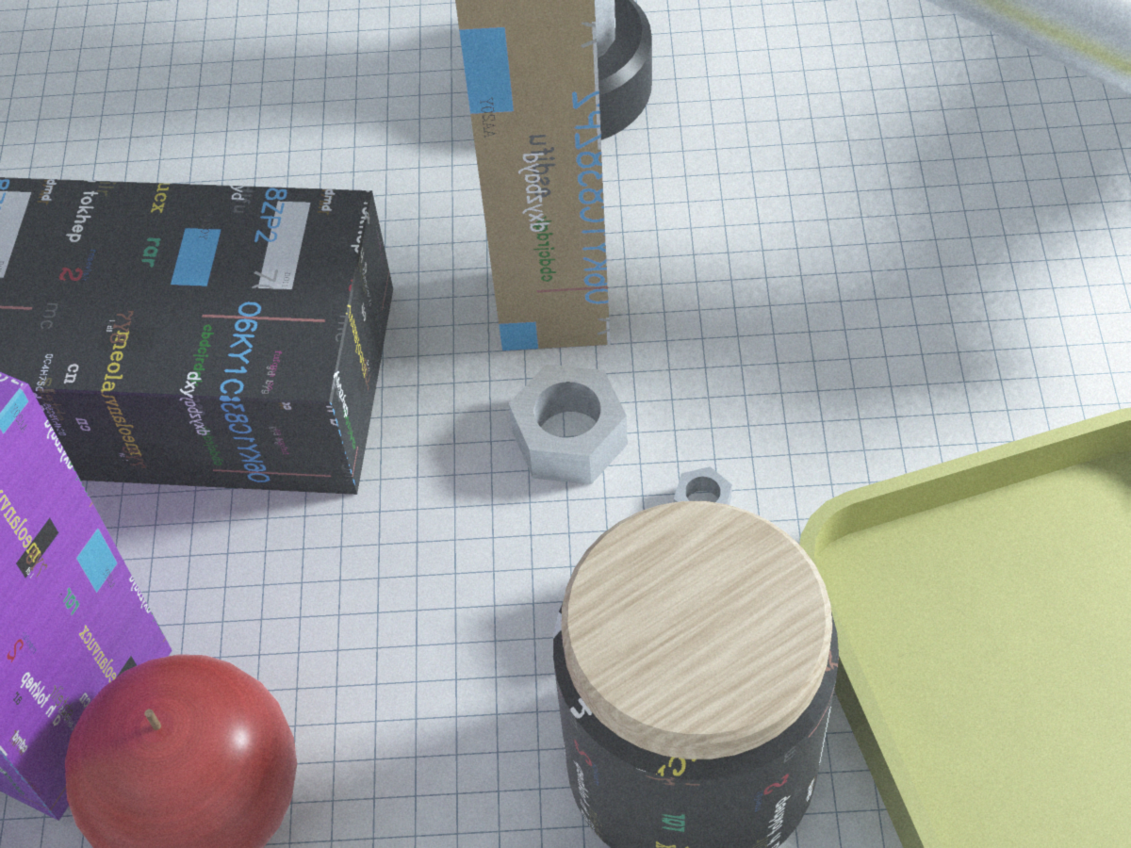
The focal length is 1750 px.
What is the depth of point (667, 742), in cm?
48.4
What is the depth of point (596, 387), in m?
0.66
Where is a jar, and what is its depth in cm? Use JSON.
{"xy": [695, 679], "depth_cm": 49.0}
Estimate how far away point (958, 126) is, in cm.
74.4
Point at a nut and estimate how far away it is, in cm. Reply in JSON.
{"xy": [563, 398], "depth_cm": 66.6}
